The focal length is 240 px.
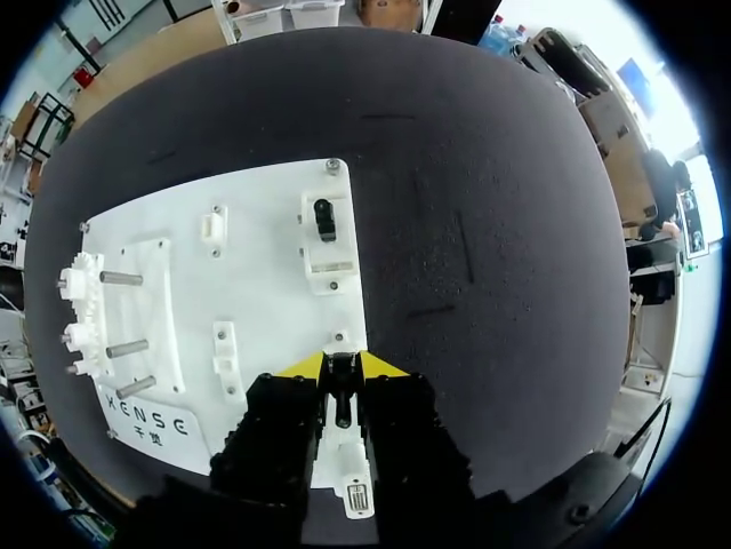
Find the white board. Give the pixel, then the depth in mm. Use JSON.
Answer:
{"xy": [275, 287], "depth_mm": 148}

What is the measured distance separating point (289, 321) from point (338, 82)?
0.691ft

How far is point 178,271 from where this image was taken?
14.3 centimetres

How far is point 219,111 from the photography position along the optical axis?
167 mm

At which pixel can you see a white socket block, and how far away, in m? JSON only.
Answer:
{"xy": [348, 467], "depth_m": 0.091}

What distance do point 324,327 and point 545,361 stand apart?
0.21m

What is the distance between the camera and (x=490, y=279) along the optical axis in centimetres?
16.8

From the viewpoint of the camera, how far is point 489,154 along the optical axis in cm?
18.0

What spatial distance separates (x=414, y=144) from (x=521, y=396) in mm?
246

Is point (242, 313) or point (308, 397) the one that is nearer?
point (308, 397)

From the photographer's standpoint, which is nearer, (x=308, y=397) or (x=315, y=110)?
(x=308, y=397)

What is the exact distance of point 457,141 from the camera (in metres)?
0.18

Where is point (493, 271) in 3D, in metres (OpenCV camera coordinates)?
(0.112, 0.003, 0.169)

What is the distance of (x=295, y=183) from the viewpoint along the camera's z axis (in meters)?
0.16

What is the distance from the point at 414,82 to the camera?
0.18 metres

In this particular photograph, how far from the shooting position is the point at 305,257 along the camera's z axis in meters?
0.13

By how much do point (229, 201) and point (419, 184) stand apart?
141 millimetres

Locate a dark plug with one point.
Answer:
[339,398]

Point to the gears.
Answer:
[79,307]

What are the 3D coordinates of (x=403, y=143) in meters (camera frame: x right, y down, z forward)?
(0.041, -0.100, 0.174)
